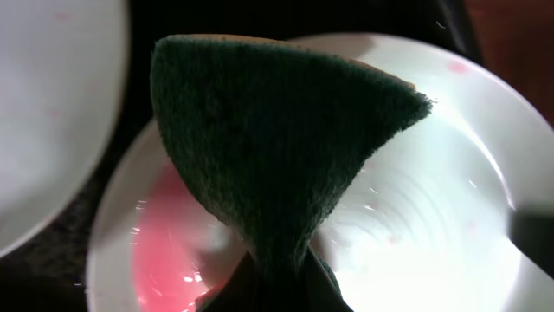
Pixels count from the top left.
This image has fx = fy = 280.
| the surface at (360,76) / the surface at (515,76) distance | 12.6 centimetres |
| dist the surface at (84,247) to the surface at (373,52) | 13.7 centimetres |
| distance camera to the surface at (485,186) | 11.5 centimetres |
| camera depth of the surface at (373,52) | 10.0 centimetres |
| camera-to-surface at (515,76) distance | 14.1 centimetres |
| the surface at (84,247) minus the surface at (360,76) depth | 4.6 centimetres |
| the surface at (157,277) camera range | 11.8 centimetres |
